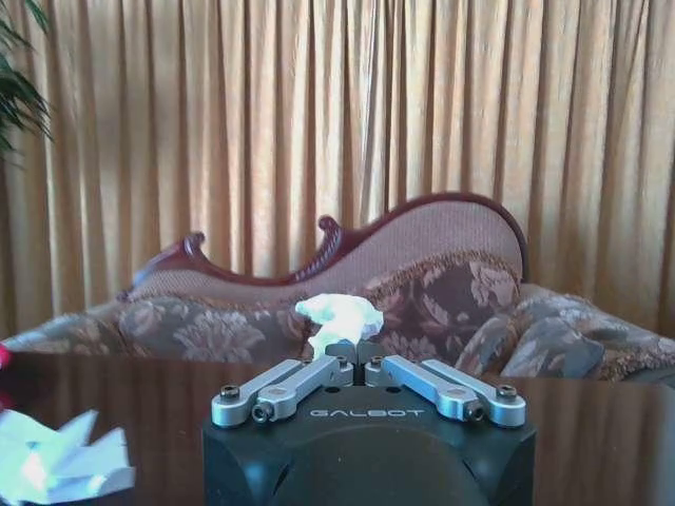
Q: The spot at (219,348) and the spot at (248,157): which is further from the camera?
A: spot at (248,157)
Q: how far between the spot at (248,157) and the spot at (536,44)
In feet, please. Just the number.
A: 5.3
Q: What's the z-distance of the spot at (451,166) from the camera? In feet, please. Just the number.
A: 7.2
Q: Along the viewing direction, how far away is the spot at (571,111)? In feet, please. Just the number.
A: 7.0
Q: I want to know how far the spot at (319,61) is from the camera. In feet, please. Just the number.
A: 7.0
